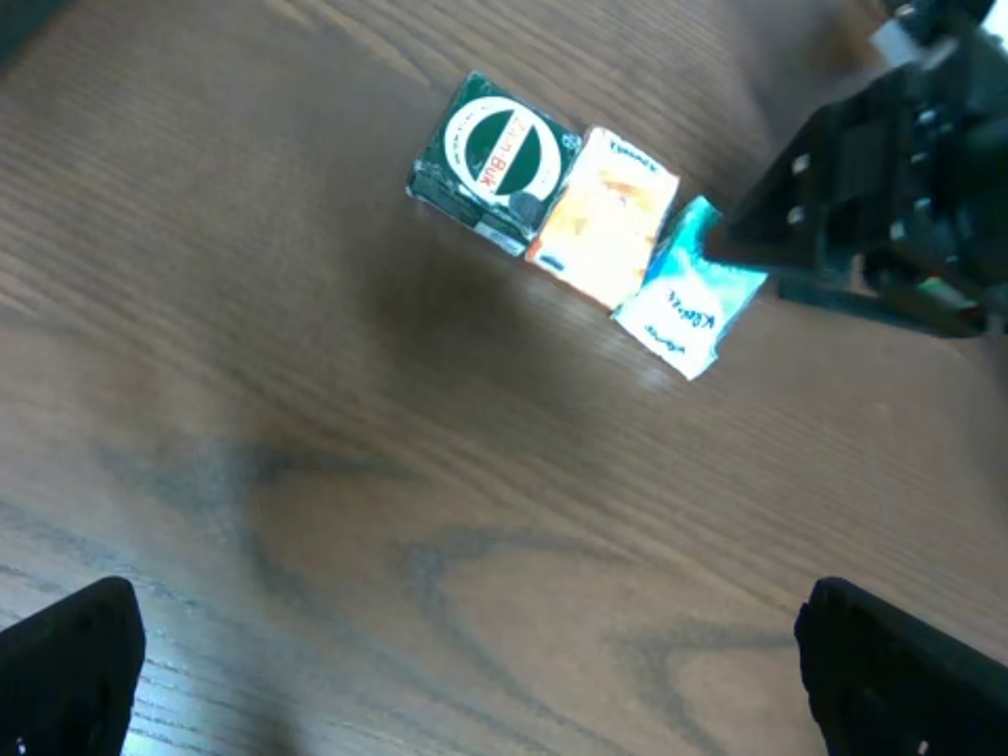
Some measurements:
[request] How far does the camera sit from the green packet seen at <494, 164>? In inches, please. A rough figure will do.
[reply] 12
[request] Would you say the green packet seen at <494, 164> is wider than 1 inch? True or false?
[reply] True
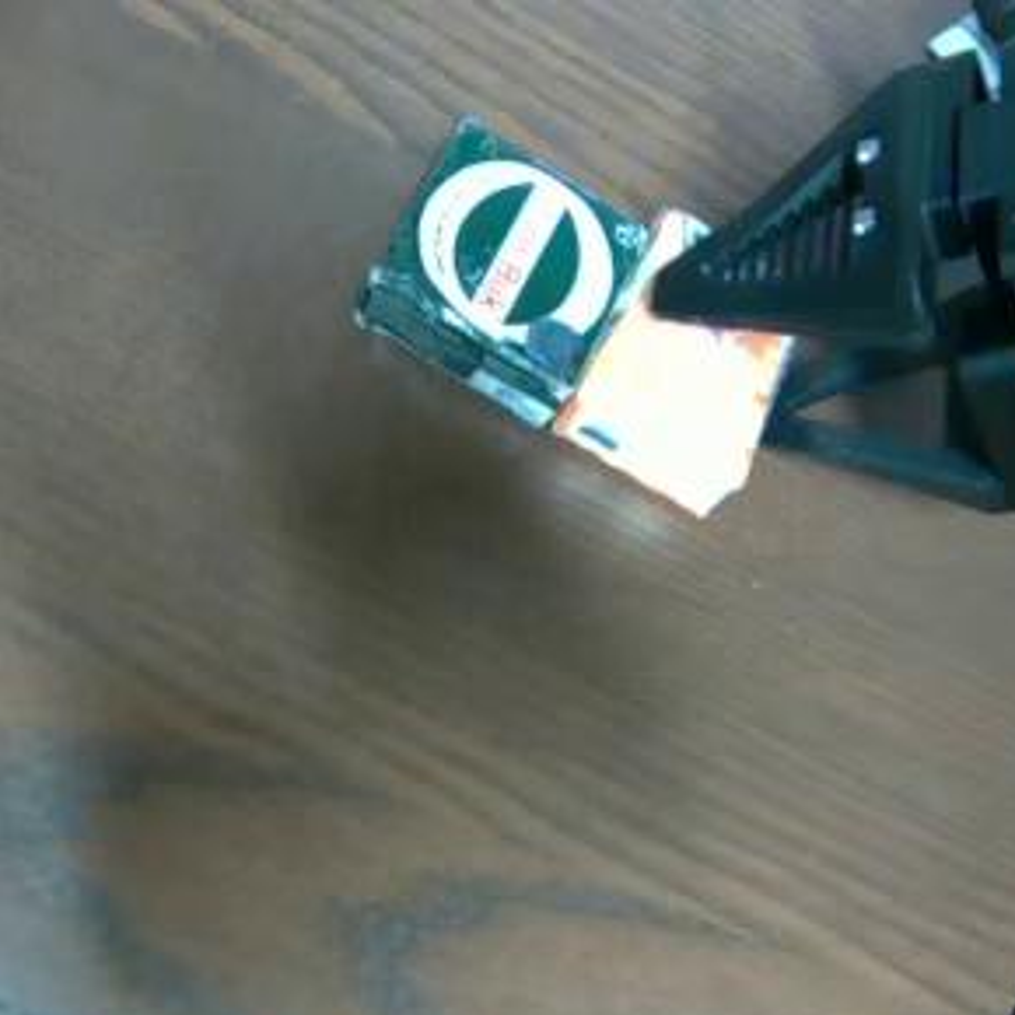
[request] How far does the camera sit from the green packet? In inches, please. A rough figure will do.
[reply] 12
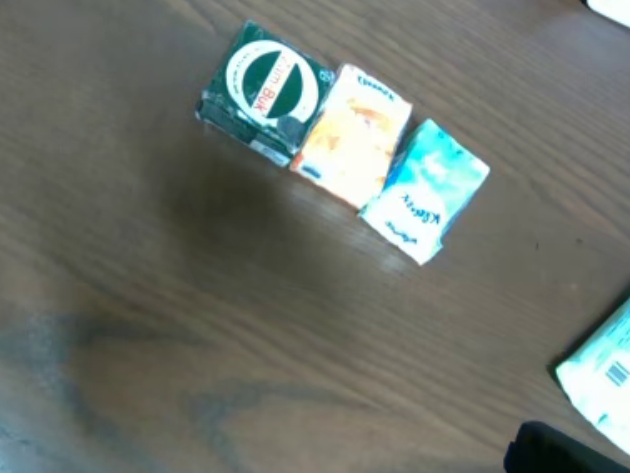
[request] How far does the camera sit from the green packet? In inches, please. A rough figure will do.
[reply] 12
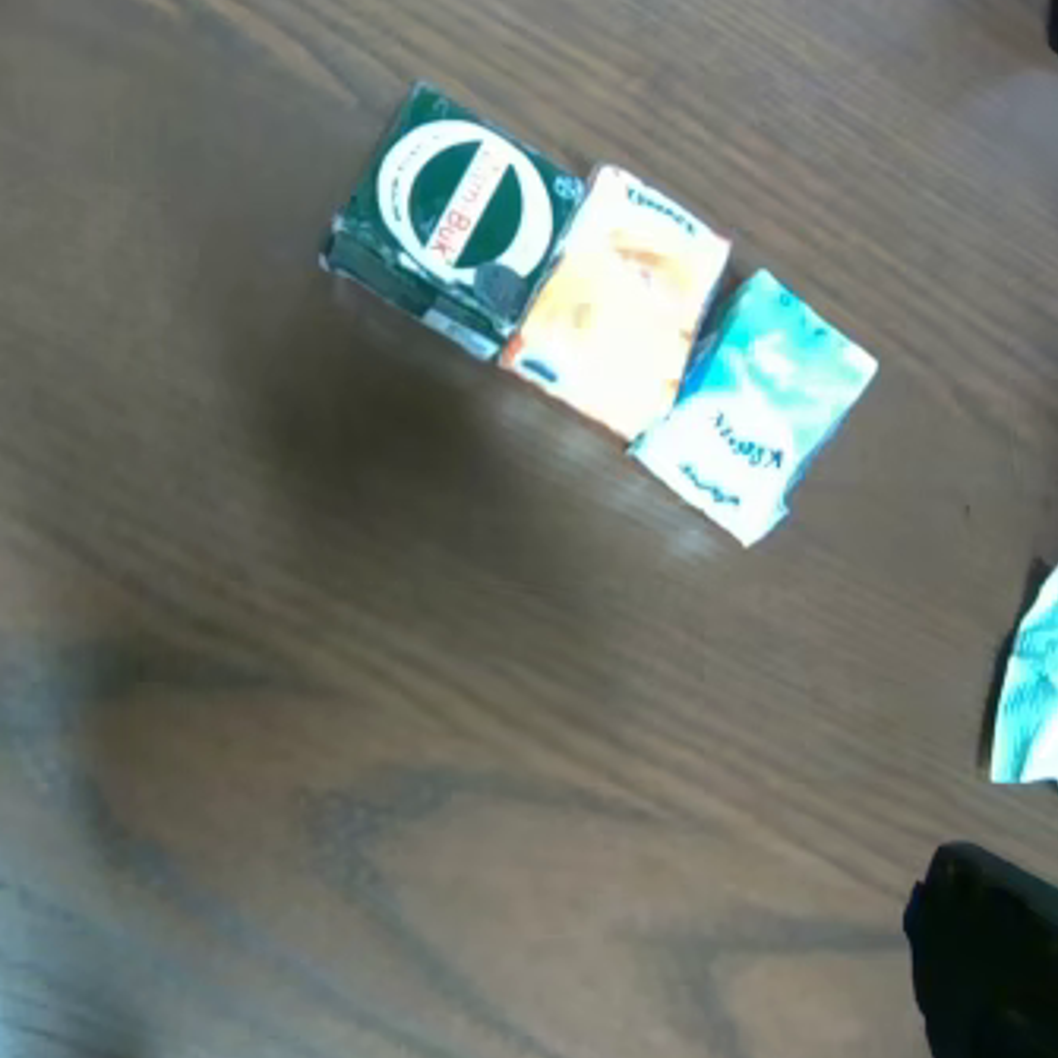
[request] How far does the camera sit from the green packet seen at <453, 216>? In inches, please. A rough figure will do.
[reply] 12
